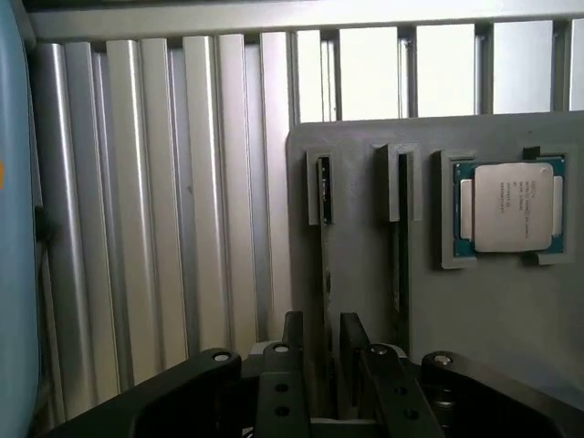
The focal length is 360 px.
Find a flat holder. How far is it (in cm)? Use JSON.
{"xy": [366, 274], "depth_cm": 18.7}
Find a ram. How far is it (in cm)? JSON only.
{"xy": [324, 192], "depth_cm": 16.4}
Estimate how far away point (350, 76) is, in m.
0.19
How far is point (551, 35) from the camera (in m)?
0.18
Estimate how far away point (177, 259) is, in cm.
19.8
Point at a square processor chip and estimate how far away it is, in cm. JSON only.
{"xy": [512, 204], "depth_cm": 16.9}
